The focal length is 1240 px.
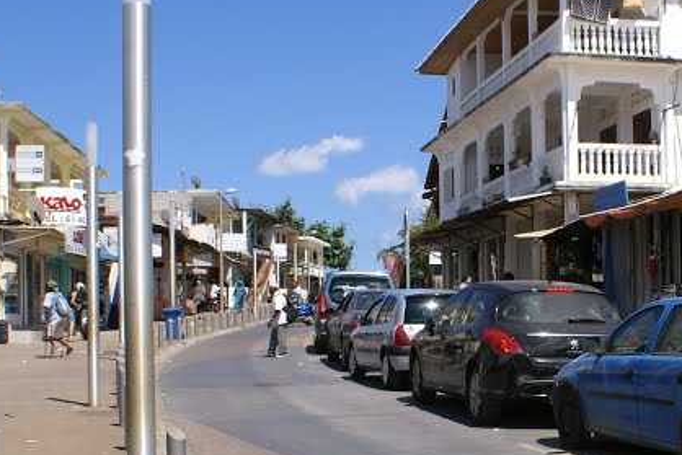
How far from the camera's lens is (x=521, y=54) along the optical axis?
32.9 meters

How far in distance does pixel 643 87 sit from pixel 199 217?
5206 cm

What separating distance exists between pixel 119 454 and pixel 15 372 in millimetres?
12817

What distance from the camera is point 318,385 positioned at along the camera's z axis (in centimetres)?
2173

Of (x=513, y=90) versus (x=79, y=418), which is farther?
(x=513, y=90)

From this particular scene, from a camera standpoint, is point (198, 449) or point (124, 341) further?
point (198, 449)

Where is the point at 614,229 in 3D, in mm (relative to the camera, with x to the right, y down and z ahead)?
(5511, 14, 24658)

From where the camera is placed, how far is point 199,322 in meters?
46.4

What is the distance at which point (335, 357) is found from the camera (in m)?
29.1

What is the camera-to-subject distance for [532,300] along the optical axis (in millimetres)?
14888

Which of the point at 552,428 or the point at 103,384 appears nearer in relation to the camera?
the point at 552,428

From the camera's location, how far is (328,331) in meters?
29.2

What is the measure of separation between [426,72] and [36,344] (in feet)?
59.2

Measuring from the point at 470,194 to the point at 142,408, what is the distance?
3358cm

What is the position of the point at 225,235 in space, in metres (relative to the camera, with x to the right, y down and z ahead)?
(-7.06, 0.57, 79.75)

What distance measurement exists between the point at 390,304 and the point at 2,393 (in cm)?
642

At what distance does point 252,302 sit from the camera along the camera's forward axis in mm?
81352

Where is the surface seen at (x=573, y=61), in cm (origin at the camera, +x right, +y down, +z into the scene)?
(544, -391, 2886)

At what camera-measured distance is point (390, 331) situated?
2059 cm

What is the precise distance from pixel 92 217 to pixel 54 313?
14254mm

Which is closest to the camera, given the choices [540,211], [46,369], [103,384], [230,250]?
[103,384]

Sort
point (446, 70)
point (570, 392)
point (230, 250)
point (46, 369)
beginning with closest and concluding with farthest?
point (570, 392) → point (46, 369) → point (446, 70) → point (230, 250)

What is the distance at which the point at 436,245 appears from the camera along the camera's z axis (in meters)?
47.0
